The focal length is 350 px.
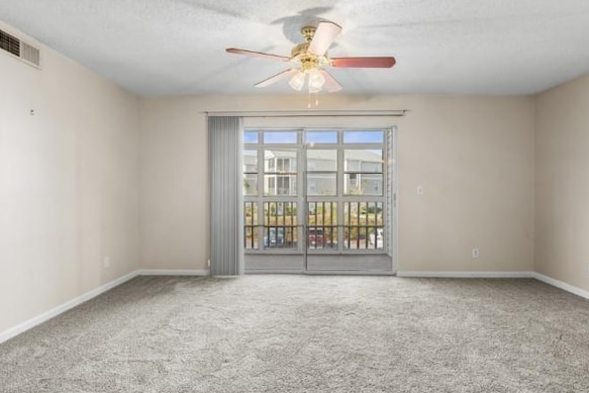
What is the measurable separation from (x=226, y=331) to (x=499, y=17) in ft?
10.7

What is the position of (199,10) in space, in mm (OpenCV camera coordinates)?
(-694, -1360, 2630)

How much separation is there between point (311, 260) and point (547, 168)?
3.55 meters

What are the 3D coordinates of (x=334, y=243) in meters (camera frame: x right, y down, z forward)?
(0.68, 0.80, 5.90)

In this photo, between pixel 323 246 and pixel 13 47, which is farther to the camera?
pixel 323 246

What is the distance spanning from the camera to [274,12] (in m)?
2.63

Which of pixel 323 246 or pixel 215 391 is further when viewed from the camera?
pixel 323 246

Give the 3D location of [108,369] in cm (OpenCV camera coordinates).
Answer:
(-121, 113, 231)

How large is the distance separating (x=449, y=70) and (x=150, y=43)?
120 inches

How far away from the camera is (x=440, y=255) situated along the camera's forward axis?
4864 millimetres

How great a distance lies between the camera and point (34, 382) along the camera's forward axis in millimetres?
2147

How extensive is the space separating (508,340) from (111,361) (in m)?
2.93

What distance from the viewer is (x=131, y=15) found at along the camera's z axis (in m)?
2.72

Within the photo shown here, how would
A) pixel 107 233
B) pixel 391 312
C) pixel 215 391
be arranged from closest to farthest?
pixel 215 391
pixel 391 312
pixel 107 233

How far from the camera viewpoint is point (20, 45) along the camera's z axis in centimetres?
301

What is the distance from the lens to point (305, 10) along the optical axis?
260 cm

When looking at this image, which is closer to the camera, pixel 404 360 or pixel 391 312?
pixel 404 360

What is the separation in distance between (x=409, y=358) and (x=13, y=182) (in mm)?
3360

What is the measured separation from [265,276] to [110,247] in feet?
6.50

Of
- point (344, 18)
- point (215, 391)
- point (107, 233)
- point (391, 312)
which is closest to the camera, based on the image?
point (215, 391)

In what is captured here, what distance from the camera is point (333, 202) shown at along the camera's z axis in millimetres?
5888

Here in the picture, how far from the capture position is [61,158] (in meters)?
3.51

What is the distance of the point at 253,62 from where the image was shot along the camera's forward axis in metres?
3.65
